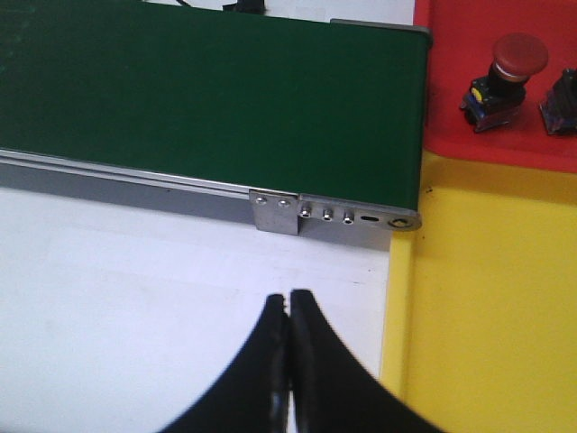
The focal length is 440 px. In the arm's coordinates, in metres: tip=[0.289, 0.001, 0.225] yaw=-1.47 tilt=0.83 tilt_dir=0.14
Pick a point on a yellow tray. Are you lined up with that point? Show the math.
Yellow tray: pixel (480, 354)
Where the gripper would land if lowered straight down: (308, 392)
Error right in the picture ~ 0.117 m
Error up in the picture ~ 0.023 m
Picture right, in the arm's axes = (cos(yaw), sin(yaw)) = (cos(-1.47), sin(-1.47)) = (0.101, -0.995)
Picture up, in the arm's axes = (-sin(yaw), cos(yaw)) = (0.995, 0.101)
Move = error right * picture right + error up * picture up = 0.117 * (0.101, -0.995) + 0.023 * (0.995, 0.101) = (0.035, -0.114) m
Goal = tip + move = (0.289, 0.001) + (0.035, -0.114) = (0.324, -0.113) m
Distance to move = sqrt(0.035**2 + (-0.114)**2) = 0.119 m
Lined up (within 0.02 m)? 0.119 >= 0.02, so no
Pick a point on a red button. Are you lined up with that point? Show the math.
Red button: pixel (521, 54)
Where the gripper would land if lowered straight down: (308, 392)
Error right in the picture ~ 0.156 m
Error up in the picture ~ 0.210 m
Picture right, in the arm's axes = (cos(yaw), sin(yaw)) = (cos(-1.47), sin(-1.47)) = (0.101, -0.995)
Picture up, in the arm's axes = (-sin(yaw), cos(yaw)) = (0.995, 0.101)
Move = error right * picture right + error up * picture up = 0.156 * (0.101, -0.995) + 0.210 * (0.995, 0.101) = (0.225, -0.134) m
Goal = tip + move = (0.289, 0.001) + (0.225, -0.134) = (0.514, -0.133) m
Distance to move = sqrt(0.225**2 + (-0.134)**2) = 0.262 m
Lined up (within 0.02 m)? 0.262 >= 0.02, so no
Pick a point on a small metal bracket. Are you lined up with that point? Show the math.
Small metal bracket: pixel (275, 211)
Where the gripper would land if lowered straight down: (308, 392)
Error right in the picture ~ -0.020 m
Error up in the picture ~ 0.114 m
Picture right, in the arm's axes = (cos(yaw), sin(yaw)) = (cos(-1.47), sin(-1.47)) = (0.101, -0.995)
Picture up, in the arm's axes = (-sin(yaw), cos(yaw)) = (0.995, 0.101)
Move = error right * picture right + error up * picture up = -0.020 * (0.101, -0.995) + 0.114 * (0.995, 0.101) = (0.111, 0.031) m
Goal = tip + move = (0.289, 0.001) + (0.111, 0.031) = (0.400, 0.032) m
Distance to move = sqrt(0.111**2 + 0.031**2) = 0.115 m
Lined up (within 0.02 m)? 0.115 >= 0.02, so no
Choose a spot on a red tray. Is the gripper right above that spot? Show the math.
Red tray: pixel (465, 27)
Where the gripper would land if lowered straight down: (308, 392)
Error right in the picture ~ 0.159 m
Error up in the picture ~ 0.320 m
Picture right, in the arm's axes = (cos(yaw), sin(yaw)) = (cos(-1.47), sin(-1.47)) = (0.101, -0.995)
Picture up, in the arm's axes = (-sin(yaw), cos(yaw)) = (0.995, 0.101)
Move = error right * picture right + error up * picture up = 0.159 * (0.101, -0.995) + 0.320 * (0.995, 0.101) = (0.334, -0.126) m
Goal = tip + move = (0.289, 0.001) + (0.334, -0.126) = (0.623, -0.125) m
Distance to move = sqrt(0.334**2 + (-0.126)**2) = 0.357 m
Lined up (within 0.02 m)? 0.357 >= 0.02, so no
